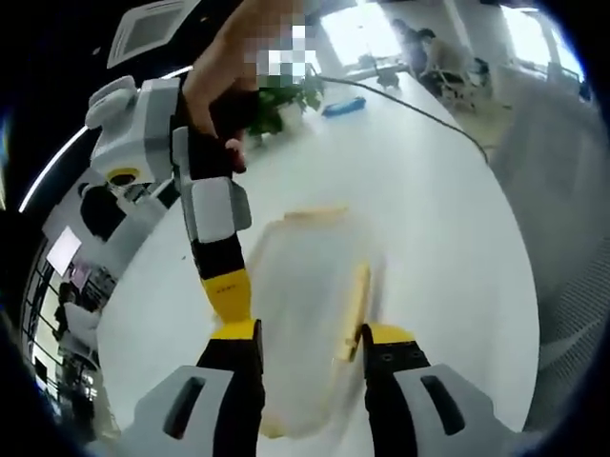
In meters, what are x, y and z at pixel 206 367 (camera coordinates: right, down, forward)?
(-0.040, 0.053, 0.057)

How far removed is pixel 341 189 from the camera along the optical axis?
0.317 m

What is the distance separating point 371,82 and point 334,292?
57.77 inches

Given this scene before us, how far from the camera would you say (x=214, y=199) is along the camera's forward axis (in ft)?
0.291

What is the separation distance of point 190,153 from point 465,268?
235 millimetres

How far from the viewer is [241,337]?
84 mm

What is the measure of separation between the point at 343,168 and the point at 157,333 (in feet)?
1.557

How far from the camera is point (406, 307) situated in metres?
0.155

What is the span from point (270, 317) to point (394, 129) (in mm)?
460

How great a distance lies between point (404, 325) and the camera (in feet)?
0.477

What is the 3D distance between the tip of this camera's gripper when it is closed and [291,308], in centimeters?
9.0

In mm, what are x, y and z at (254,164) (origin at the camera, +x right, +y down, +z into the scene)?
(-182, -214, 620)

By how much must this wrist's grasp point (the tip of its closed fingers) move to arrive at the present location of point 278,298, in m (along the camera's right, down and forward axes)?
(-0.034, 0.029, 0.097)

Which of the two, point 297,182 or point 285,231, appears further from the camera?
point 297,182

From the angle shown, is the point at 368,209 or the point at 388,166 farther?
the point at 388,166

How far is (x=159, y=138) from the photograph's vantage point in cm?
8.5

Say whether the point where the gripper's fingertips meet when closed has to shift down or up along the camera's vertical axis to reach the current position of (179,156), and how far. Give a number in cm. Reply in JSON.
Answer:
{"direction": "up", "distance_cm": 9.0}

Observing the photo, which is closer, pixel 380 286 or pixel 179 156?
pixel 179 156

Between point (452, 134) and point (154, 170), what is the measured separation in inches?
18.50

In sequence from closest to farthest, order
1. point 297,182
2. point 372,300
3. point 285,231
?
point 372,300
point 285,231
point 297,182

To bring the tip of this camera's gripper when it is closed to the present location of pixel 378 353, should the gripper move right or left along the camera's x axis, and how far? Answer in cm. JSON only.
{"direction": "right", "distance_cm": 3.2}

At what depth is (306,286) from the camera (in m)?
0.218

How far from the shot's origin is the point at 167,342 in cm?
23.4

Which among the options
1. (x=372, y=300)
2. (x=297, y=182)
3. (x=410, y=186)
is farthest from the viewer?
(x=297, y=182)

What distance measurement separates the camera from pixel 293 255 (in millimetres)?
260

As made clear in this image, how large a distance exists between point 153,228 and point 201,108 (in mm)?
973

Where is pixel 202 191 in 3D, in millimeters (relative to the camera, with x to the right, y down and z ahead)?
(-51, -18, 85)
